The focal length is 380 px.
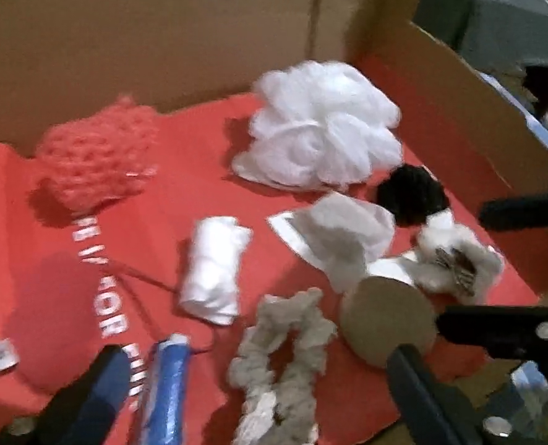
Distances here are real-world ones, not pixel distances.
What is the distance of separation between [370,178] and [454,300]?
0.328ft

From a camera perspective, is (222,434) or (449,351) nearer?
(222,434)

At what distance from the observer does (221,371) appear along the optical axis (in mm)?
170

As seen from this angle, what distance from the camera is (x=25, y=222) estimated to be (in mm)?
197

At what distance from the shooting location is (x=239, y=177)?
0.797 feet

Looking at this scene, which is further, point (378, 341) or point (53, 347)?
point (378, 341)

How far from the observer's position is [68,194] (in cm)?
18.5

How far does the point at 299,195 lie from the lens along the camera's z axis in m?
0.239

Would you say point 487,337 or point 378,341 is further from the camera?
point 378,341

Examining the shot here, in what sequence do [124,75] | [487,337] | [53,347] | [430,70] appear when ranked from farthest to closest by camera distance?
[430,70], [124,75], [53,347], [487,337]

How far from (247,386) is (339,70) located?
0.597 ft

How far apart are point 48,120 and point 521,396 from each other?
357 millimetres

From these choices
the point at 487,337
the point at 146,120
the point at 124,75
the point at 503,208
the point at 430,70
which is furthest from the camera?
the point at 430,70

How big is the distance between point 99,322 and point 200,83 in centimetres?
18.6

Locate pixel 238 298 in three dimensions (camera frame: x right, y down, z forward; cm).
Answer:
(-1.8, 4.0, 19.4)

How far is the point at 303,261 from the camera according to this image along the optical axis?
0.696ft

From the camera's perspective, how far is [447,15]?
66.0cm

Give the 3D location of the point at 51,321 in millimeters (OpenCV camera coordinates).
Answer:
(-99, 43, 143)

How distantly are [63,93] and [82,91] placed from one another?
13 millimetres

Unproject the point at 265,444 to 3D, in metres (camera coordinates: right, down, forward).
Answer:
(-0.003, 0.089, 0.135)

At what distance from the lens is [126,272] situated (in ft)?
0.641

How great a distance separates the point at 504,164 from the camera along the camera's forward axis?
0.237 m

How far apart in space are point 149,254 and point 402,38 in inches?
10.24
